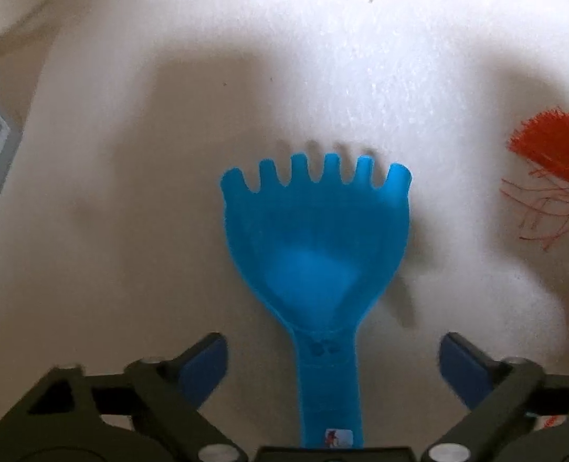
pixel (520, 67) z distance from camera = 254 millimetres
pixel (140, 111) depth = 242 millimetres
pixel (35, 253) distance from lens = 205 millimetres
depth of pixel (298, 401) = 168 millimetres
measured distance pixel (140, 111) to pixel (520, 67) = 290 millimetres
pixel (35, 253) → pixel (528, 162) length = 318 millimetres
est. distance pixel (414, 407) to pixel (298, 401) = 55 millimetres
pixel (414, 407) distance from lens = 164 millimetres
